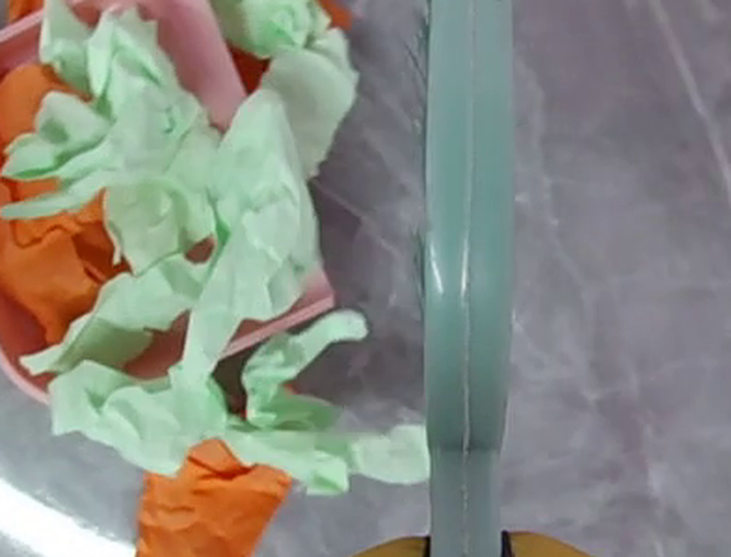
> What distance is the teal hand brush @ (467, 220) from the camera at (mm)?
79 millimetres
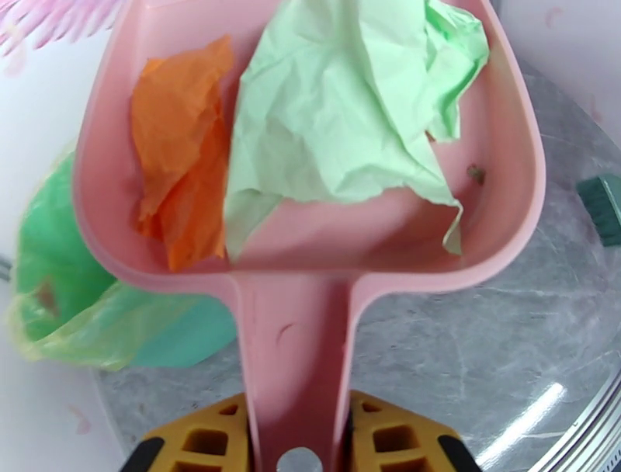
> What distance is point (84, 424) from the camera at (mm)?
401 millimetres
